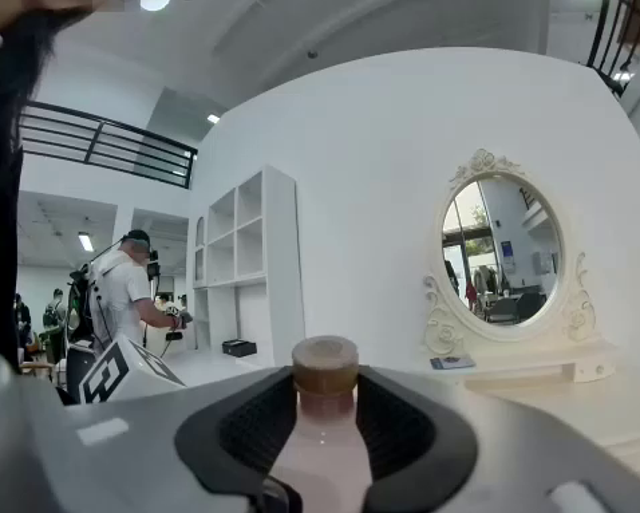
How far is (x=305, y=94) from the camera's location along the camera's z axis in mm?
1375

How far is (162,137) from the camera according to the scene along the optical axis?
2.592m

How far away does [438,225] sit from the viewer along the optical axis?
706 millimetres

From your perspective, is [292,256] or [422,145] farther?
[292,256]

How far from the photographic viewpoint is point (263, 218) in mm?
1042

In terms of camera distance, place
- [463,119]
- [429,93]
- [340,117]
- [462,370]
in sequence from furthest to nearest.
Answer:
[340,117], [429,93], [463,119], [462,370]

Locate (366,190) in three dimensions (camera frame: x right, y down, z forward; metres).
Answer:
(0.227, -0.327, 0.965)

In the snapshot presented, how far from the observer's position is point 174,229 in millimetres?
2832

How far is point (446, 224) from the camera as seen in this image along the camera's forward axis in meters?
0.715

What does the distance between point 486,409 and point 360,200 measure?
38.56 inches

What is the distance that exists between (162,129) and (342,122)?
11.617ft

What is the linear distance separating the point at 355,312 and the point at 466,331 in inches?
19.16

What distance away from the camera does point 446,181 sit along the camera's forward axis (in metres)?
0.720

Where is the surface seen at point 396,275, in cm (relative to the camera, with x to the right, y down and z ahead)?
(32.9, 7.9, 82.5)

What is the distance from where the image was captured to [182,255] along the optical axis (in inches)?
116.29

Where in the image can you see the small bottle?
(324, 454)

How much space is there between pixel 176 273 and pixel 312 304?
2901 millimetres

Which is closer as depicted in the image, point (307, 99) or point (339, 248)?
point (339, 248)
